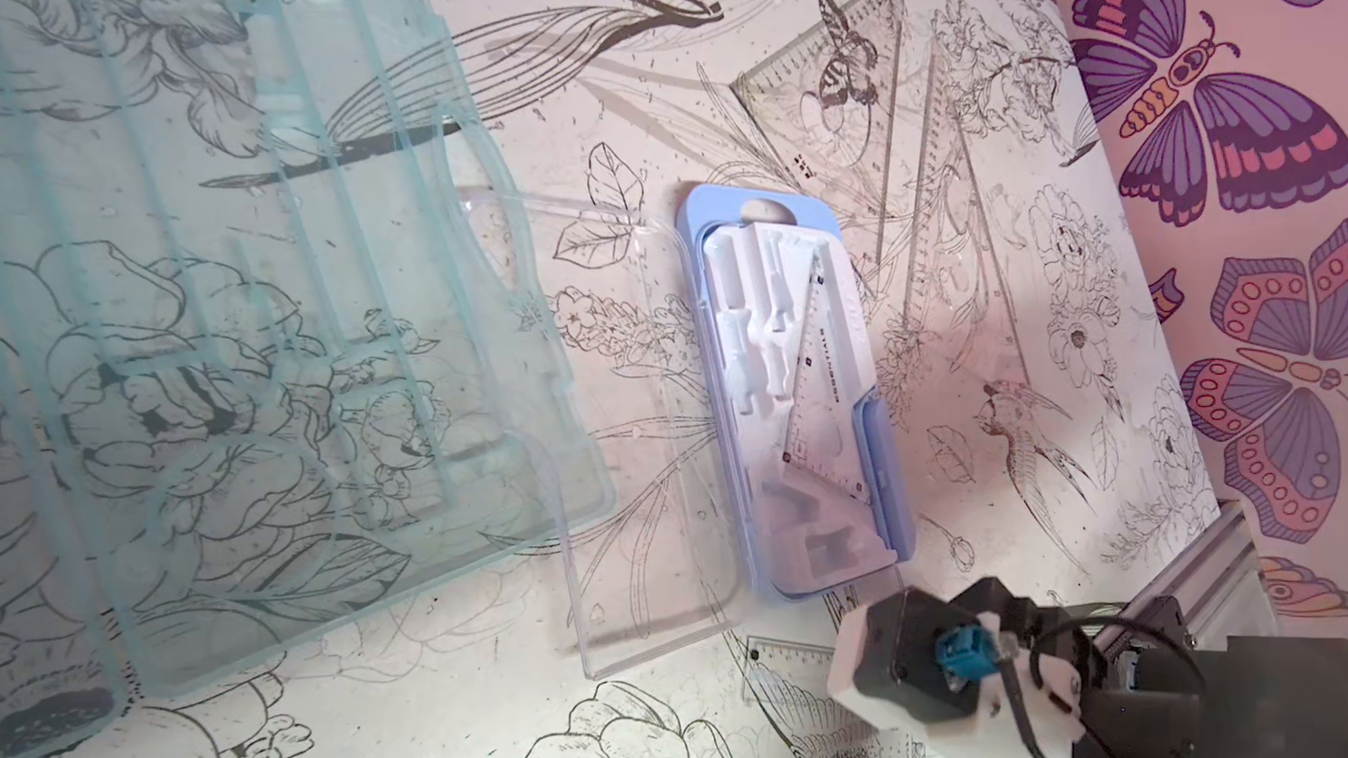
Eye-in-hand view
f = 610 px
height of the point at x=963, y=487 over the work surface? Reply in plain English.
Its height is 0.0 centimeters.
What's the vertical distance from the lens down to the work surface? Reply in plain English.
It's 24.6 centimeters up.
